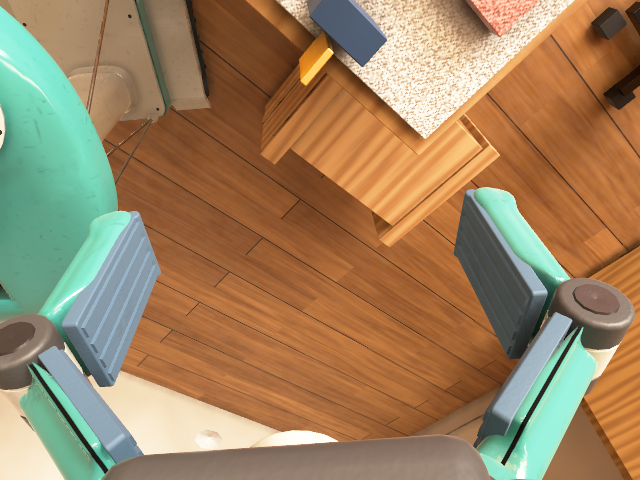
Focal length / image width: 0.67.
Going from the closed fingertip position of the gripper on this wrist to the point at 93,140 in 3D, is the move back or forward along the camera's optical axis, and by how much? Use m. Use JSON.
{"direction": "forward", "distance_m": 0.400}

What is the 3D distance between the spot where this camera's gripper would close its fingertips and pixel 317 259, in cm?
172.9

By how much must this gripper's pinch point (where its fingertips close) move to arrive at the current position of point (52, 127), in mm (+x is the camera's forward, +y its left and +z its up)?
(350, 296, 123)

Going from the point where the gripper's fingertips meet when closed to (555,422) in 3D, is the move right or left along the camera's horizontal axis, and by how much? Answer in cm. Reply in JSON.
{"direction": "right", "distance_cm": 4.8}

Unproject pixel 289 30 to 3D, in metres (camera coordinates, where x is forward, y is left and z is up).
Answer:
(0.620, 0.044, 0.300)

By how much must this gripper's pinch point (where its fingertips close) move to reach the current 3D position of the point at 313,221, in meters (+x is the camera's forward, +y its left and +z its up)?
(1.602, 0.021, 0.071)

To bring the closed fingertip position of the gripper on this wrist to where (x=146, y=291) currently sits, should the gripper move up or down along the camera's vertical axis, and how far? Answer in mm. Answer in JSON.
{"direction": "down", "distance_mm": 18}

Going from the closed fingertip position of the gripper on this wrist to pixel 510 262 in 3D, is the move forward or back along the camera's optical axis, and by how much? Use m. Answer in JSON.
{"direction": "back", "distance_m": 0.033}

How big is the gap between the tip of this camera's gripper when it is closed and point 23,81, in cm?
46.9

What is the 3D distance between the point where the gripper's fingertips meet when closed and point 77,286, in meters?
0.064

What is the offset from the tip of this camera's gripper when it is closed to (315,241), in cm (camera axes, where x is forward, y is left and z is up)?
(166.5, 1.4, -0.9)

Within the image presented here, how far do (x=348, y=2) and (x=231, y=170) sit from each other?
44.49 inches

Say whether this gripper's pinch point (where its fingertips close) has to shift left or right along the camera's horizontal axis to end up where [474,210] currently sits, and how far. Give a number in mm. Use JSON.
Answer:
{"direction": "right", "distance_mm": 49}

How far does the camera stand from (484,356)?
2.360 metres

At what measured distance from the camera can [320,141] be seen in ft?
3.771

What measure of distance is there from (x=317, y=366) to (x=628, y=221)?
1602mm

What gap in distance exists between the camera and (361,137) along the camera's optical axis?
1149mm

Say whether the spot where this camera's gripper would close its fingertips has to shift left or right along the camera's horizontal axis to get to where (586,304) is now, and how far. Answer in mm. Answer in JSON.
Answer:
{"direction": "right", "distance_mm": 60}

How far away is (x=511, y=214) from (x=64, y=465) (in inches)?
4.56

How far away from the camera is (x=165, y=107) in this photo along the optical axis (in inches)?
47.79
